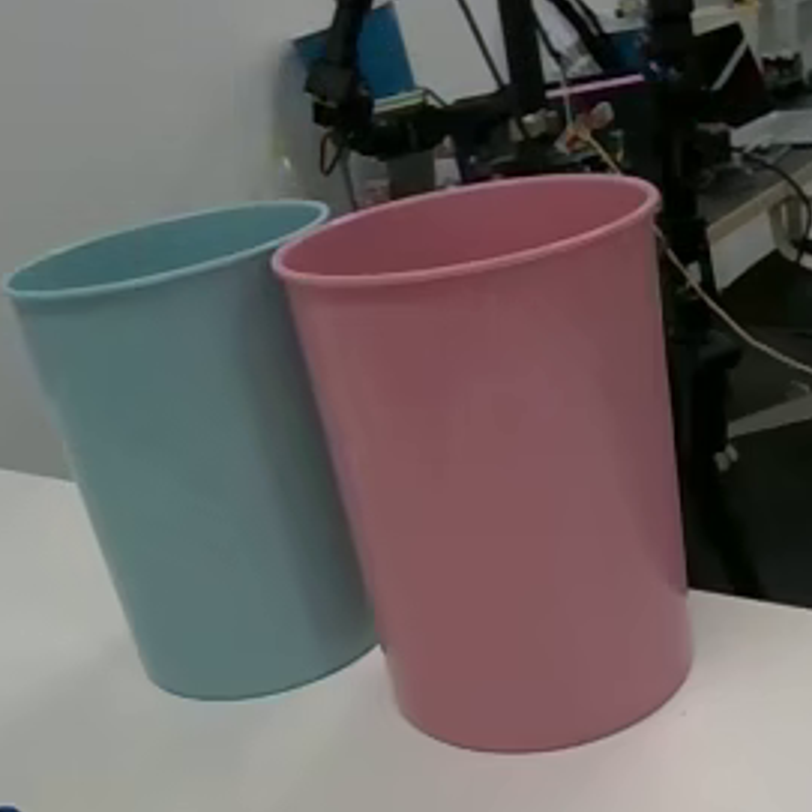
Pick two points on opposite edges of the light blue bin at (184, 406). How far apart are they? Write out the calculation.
Physical span ≈ 26.3 cm
Edge pixels: (162, 222), (241, 695)
Span in pixels = √((241 − 162)² + (695 − 222)²) = 480 px
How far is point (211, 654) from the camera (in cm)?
59.2
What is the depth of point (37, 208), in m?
1.748
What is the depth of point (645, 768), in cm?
49.5
